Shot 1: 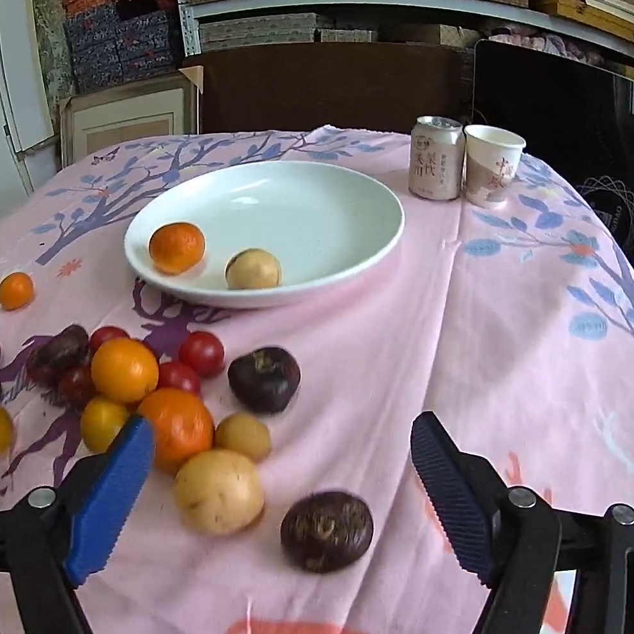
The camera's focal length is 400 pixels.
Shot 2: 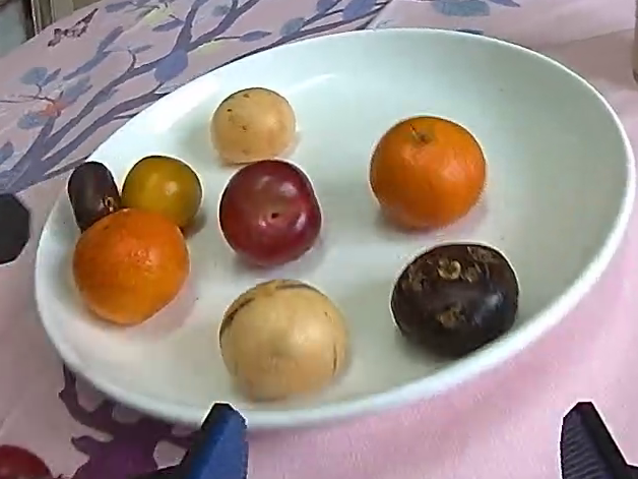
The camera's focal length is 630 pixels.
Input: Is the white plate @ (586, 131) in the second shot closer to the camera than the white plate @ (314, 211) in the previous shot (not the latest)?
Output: yes
